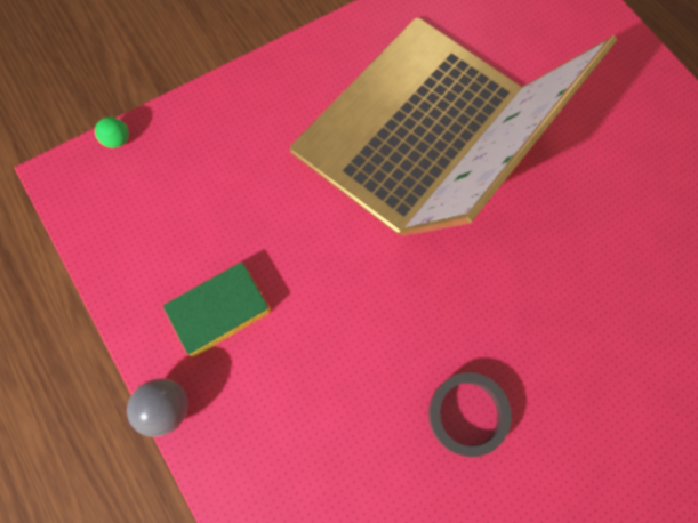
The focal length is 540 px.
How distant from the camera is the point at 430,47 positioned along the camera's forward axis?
0.83m

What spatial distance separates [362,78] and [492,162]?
28.6 centimetres

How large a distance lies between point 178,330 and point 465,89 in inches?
20.91

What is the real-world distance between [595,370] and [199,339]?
51.0cm

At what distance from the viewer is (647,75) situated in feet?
2.71

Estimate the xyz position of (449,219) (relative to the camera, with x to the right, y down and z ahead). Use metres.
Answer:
(0.114, -0.047, 0.604)

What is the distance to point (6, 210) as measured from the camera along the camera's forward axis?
5.089 feet

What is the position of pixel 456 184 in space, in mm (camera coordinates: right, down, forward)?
(138, -99, 689)

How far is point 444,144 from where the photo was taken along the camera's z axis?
780 mm

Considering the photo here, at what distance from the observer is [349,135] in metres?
0.79

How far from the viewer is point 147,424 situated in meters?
0.63

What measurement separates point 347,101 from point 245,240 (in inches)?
10.09

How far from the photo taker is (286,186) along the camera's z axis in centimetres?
77.9

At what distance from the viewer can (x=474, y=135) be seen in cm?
78.5

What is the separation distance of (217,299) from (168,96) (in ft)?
1.09

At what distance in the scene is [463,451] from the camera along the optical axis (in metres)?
0.64

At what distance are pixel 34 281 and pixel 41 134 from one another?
0.44 meters

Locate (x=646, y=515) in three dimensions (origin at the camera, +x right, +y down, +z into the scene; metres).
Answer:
(0.362, 0.309, 0.638)
